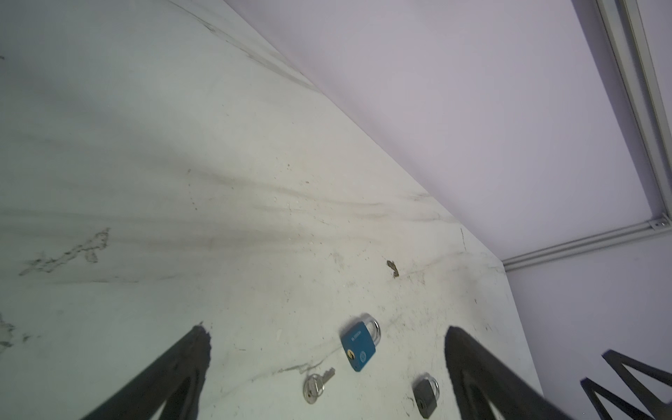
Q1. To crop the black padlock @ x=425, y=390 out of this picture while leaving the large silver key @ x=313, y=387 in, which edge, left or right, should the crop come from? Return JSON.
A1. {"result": "right"}

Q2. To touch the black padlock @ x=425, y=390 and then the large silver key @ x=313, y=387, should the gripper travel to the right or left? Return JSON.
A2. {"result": "left"}

